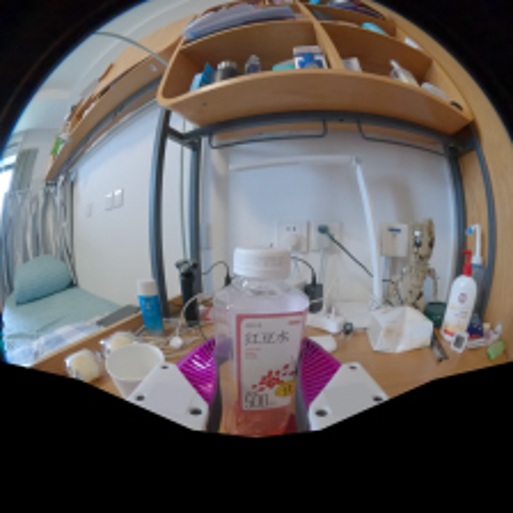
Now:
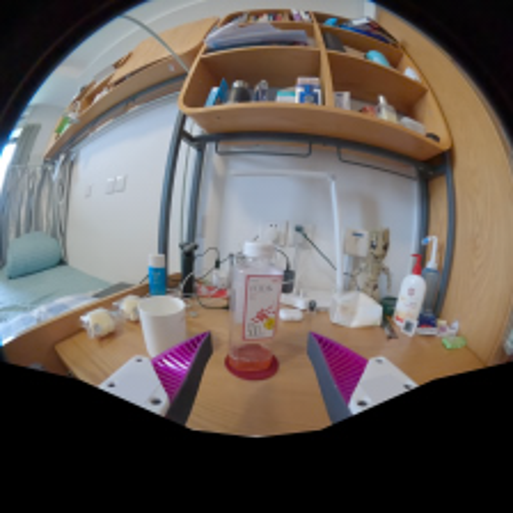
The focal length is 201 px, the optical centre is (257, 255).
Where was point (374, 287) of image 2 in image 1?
[419, 295]
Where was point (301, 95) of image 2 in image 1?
[301, 63]
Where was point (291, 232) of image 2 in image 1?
[314, 234]
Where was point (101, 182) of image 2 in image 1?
[101, 198]
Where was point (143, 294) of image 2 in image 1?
[135, 328]
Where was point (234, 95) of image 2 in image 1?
[221, 75]
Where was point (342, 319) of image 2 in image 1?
[386, 345]
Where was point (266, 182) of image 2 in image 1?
[277, 175]
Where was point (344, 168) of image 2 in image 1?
[368, 149]
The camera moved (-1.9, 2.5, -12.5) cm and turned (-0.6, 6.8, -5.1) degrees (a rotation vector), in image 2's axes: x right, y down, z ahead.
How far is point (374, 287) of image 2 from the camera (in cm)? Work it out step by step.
Match in image 1: (419, 295)
Lens distortion: too large to triangulate
Depth ≈ 49.9 cm
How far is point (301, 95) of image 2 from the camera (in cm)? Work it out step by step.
Match in image 1: (301, 63)
Lens distortion: too large to triangulate
Depth ≈ 37.9 cm
